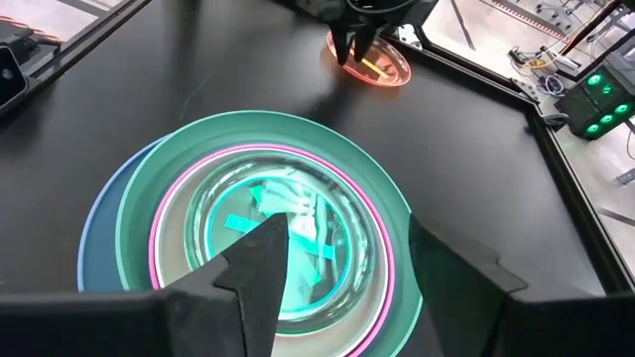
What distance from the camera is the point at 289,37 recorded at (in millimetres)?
519

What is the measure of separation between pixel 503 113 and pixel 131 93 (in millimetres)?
647

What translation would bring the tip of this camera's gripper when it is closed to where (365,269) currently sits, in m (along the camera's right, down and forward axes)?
(0.030, 0.058, 0.165)

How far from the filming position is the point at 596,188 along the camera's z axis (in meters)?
2.394

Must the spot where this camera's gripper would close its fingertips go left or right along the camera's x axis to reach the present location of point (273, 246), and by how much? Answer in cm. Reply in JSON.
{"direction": "left", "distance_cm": 2.2}

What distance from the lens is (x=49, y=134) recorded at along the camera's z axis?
28.1cm

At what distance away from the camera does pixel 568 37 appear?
3.736m

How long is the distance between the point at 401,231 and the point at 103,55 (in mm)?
375

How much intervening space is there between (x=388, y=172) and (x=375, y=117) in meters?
0.102

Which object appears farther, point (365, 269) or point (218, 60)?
point (218, 60)

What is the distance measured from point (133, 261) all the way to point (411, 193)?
0.306m

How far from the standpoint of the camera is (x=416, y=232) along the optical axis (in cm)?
9.8

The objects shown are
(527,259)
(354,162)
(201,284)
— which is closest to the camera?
(201,284)

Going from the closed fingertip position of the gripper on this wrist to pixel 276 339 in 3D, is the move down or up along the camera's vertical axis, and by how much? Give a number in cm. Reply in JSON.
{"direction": "down", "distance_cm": 8.7}

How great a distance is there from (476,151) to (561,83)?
3.834m

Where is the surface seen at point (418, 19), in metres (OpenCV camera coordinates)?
(0.115, -0.184, 0.367)

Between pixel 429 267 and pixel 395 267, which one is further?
pixel 395 267

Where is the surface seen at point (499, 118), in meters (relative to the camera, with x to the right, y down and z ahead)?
(0.352, -0.119, 0.621)

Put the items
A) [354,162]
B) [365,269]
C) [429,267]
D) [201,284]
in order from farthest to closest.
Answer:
[354,162]
[365,269]
[429,267]
[201,284]

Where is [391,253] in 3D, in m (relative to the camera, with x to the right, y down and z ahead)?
(0.065, 0.065, 0.286)

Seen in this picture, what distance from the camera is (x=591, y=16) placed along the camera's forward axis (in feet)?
11.889

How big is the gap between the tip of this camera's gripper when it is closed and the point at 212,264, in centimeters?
5.2

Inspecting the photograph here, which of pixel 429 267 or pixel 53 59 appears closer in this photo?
pixel 429 267

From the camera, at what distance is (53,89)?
0.309 metres

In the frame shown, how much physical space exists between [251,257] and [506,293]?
0.170ft

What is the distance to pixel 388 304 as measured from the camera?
25.5 cm

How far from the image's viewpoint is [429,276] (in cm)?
9.0
